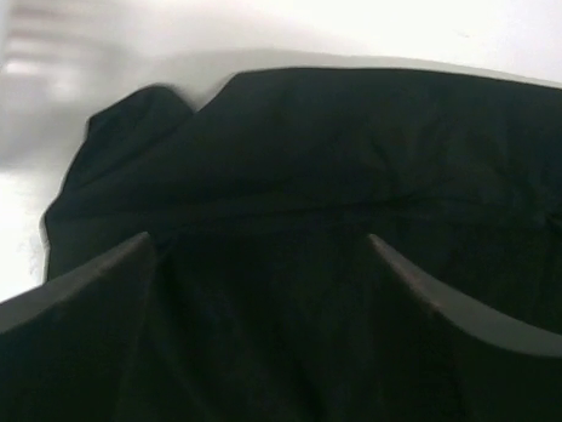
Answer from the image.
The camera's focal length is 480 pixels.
Estimate the distance that separates the black cloth at x=395, y=160 and the spot at pixel x=315, y=158. Round it. Say it as you would aloud.

Two inches.

Judge whether the black cloth at x=395, y=160 lies more than 7 inches away from the camera. Write 1 for yes and 0 for no.

1

distance camera the spot at pixel x=459, y=376
Round it. Say it as you would aloud.

Three inches.

What's the 3D distance the spot at pixel x=459, y=376 to the spot at pixel x=417, y=414? Round it. Say it as you would aloud.

One inch.

The spot at pixel x=417, y=414 or the spot at pixel x=206, y=307: which one is nearer the camera?

The spot at pixel x=417, y=414.

How far does the spot at pixel x=236, y=235 sit from the spot at pixel x=206, y=307? Round it. Say it as you would aloud.

Two inches.

If you stretched a string from the spot at pixel x=93, y=73 straight to the spot at pixel x=426, y=229, how long would it be? Round it. Say it as you would aloud.

Nine inches.

